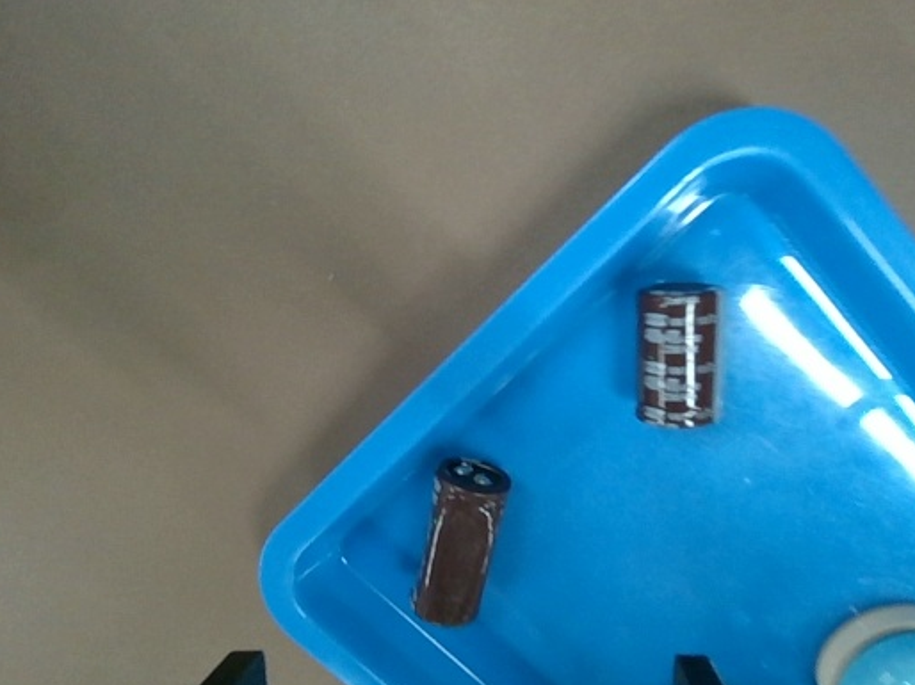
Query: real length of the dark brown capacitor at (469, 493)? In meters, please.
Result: I'd put the dark brown capacitor at (469, 493) at 0.065 m.
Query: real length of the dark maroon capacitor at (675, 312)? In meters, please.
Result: I'd put the dark maroon capacitor at (675, 312) at 0.048 m.
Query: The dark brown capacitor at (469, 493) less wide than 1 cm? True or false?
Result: false
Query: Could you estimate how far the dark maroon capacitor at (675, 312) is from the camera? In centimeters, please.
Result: 22.4 cm, roughly.
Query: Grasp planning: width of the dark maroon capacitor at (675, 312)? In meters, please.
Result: It measures about 0.024 m.
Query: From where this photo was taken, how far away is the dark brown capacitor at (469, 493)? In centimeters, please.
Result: I'd say 24.9 cm.
